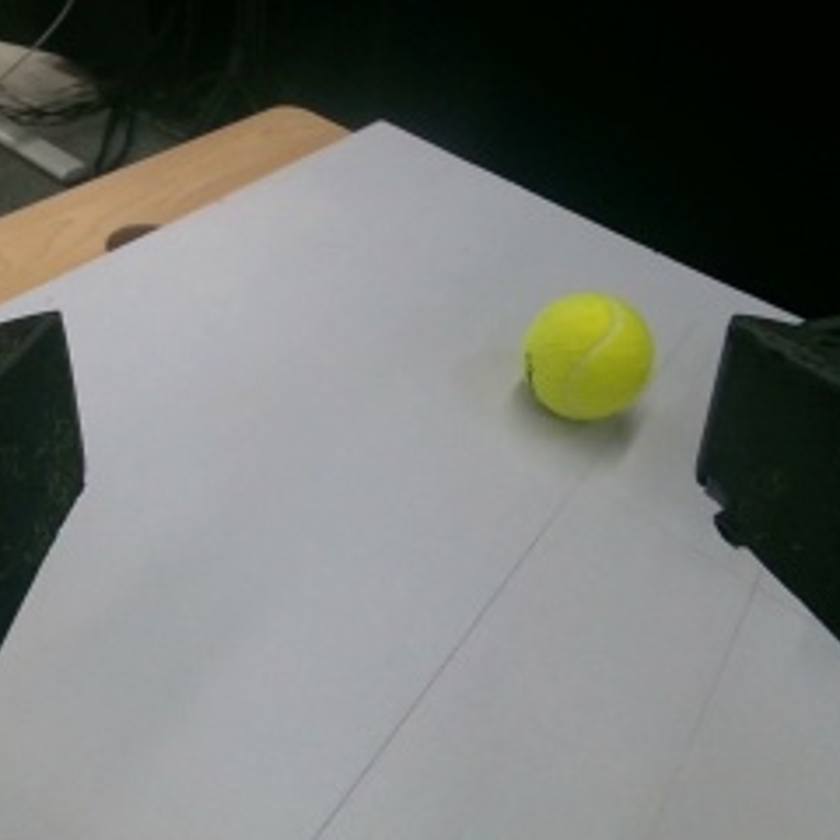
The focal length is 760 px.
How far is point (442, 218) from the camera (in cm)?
55.1
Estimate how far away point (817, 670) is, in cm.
32.7
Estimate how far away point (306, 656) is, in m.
0.296
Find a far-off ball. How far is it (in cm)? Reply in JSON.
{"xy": [589, 351], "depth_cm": 37.3}
